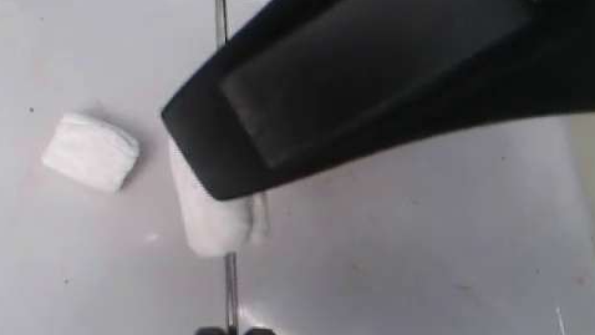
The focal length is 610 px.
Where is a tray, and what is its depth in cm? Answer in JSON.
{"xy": [18, 305], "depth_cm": 18.0}
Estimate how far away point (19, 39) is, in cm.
20.9
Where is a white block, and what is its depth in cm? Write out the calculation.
Pixel: (92, 152)
Edge pixels: (55, 133), (129, 171)
Apparent span = √((129 - 55)² + (171 - 133)²) = 83 px
Physical span ≈ 2.7 cm
Distance from the camera = focal length · physical span / apparent span = 610 · 2.7 / 83 = 19.8 cm
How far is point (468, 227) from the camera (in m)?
0.235
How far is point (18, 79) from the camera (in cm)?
20.4
